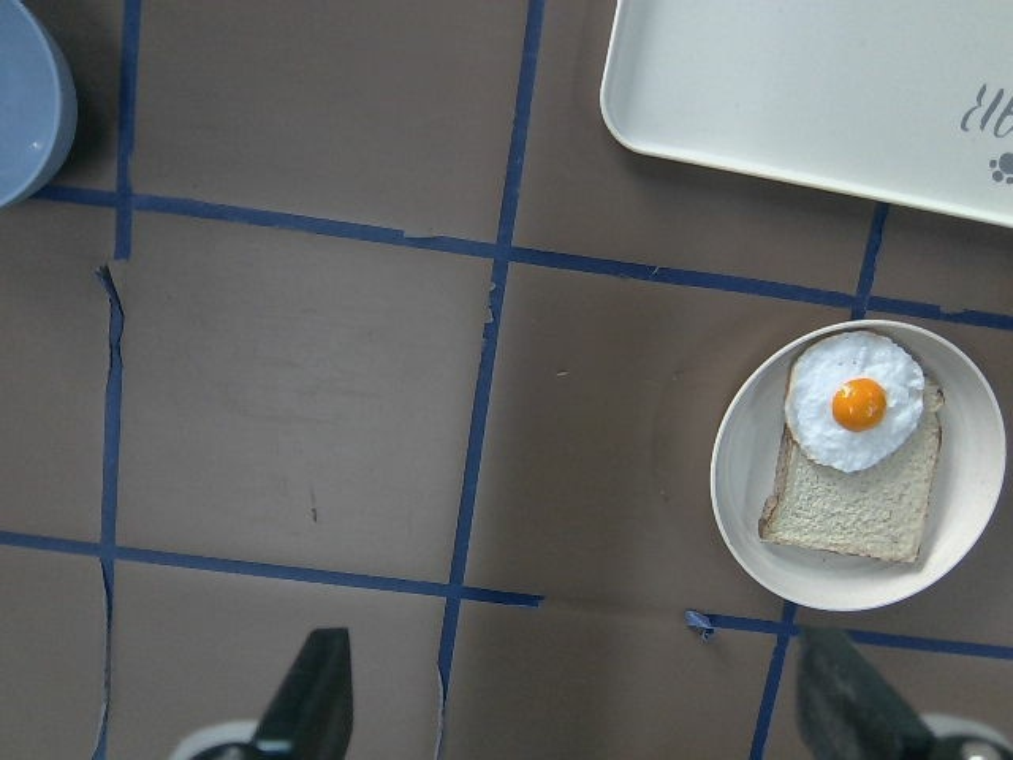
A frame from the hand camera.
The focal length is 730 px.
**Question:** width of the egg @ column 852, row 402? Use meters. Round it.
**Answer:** 0.09 m.

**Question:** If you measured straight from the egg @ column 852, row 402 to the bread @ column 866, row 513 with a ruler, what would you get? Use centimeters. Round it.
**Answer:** 9 cm.

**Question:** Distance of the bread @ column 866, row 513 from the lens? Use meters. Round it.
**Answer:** 0.50 m.

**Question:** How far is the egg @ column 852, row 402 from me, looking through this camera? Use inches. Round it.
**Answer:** 18 in.

